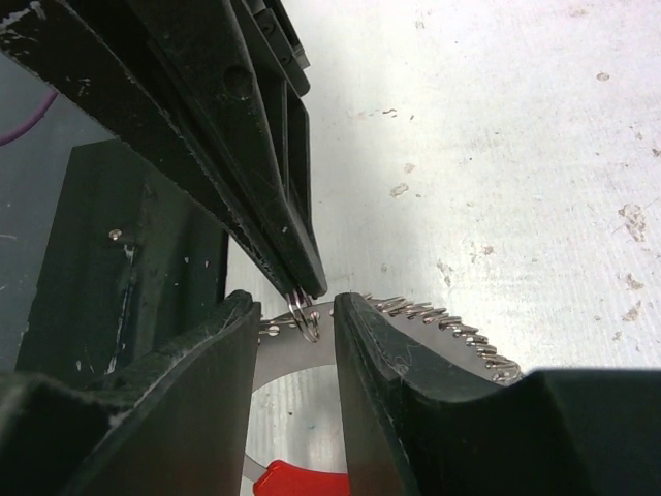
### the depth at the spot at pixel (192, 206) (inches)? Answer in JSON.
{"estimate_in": 11.7}

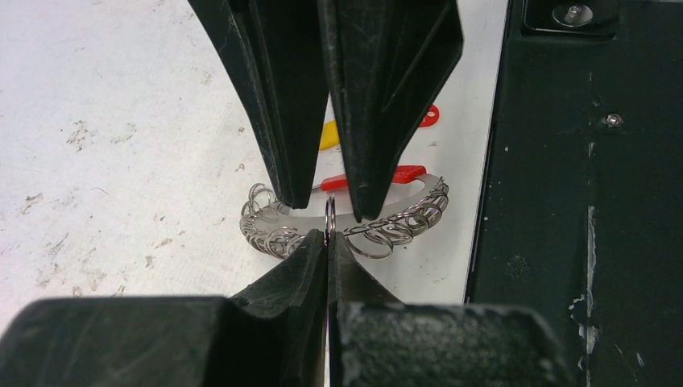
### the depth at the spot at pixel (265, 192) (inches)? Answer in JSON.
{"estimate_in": 10.3}

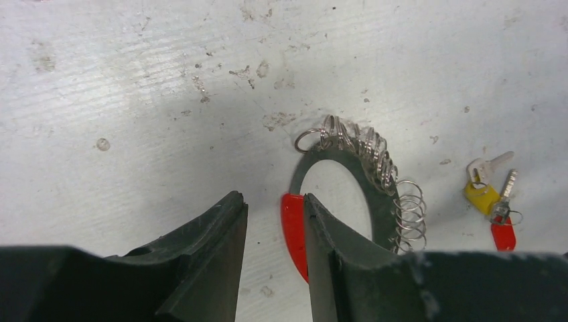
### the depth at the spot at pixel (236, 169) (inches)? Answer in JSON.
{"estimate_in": 7.3}

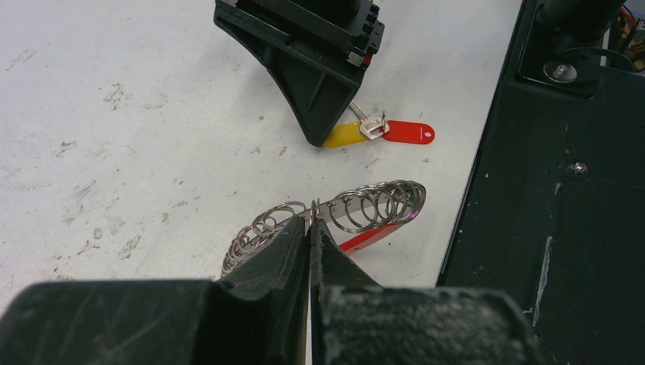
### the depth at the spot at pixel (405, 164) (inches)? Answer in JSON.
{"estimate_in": 11.2}

